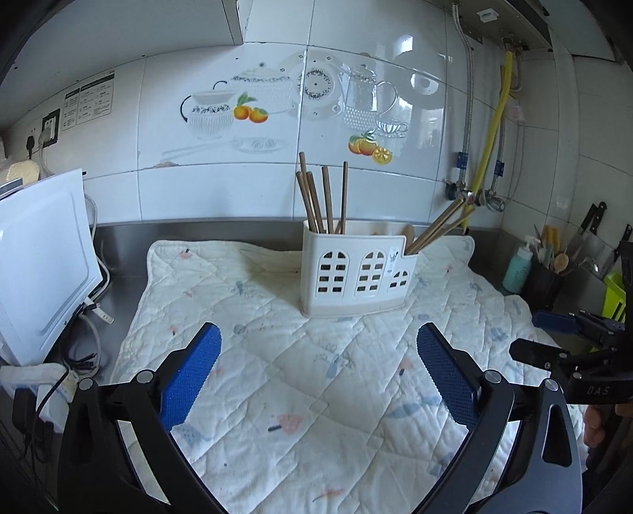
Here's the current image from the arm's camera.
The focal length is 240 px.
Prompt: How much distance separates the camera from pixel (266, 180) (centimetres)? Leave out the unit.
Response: 44.6

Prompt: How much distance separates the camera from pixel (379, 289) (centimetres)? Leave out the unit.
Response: 39.1

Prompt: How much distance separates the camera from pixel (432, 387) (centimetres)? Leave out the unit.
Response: 26.0

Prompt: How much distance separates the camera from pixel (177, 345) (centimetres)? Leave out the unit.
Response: 28.4

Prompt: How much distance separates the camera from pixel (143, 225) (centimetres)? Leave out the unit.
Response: 40.7

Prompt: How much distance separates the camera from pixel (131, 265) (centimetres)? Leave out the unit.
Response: 43.0

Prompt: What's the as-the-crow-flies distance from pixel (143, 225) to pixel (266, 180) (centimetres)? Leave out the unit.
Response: 27.6

